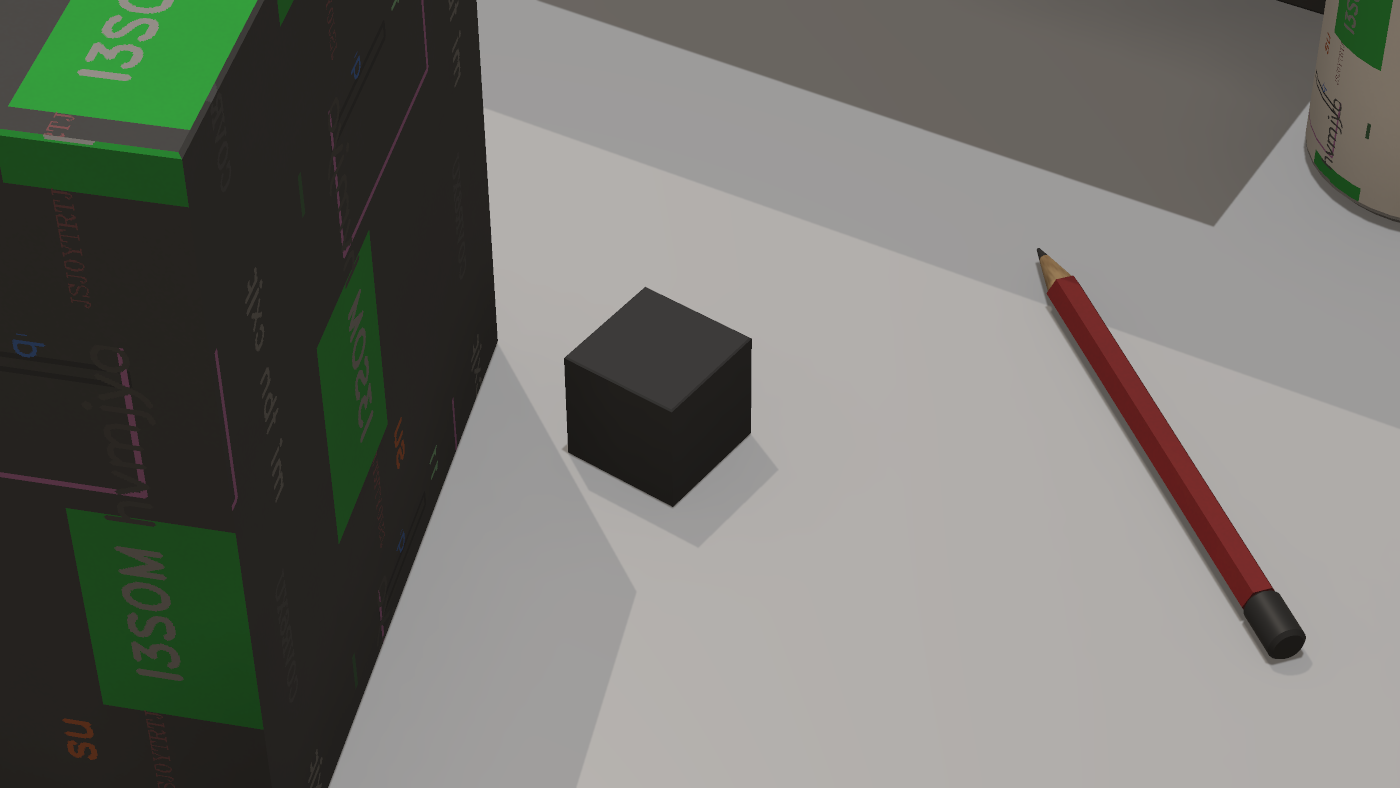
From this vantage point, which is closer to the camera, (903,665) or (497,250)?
(903,665)

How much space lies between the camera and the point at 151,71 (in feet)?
1.870

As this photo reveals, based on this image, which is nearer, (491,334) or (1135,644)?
(1135,644)

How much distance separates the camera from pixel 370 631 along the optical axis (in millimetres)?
727

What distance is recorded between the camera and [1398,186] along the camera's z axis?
836mm

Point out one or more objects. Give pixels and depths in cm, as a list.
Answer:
- block (658, 395): 75.5 cm

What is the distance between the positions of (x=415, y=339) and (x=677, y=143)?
0.163m

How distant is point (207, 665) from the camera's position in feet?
2.108

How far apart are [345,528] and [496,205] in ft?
0.591

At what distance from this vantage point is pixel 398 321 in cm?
71.4

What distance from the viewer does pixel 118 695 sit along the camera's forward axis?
0.654m

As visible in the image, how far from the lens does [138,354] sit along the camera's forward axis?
0.587 m

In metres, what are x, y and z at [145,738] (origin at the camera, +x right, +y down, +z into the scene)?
(-0.112, 0.070, 0.662)

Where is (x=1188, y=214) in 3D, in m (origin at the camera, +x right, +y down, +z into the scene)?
(0.127, -0.047, 0.851)

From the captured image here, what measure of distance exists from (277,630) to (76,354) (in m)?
0.087

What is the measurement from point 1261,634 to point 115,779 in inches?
10.02

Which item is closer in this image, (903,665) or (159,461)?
(159,461)

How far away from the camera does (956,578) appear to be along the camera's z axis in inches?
29.74
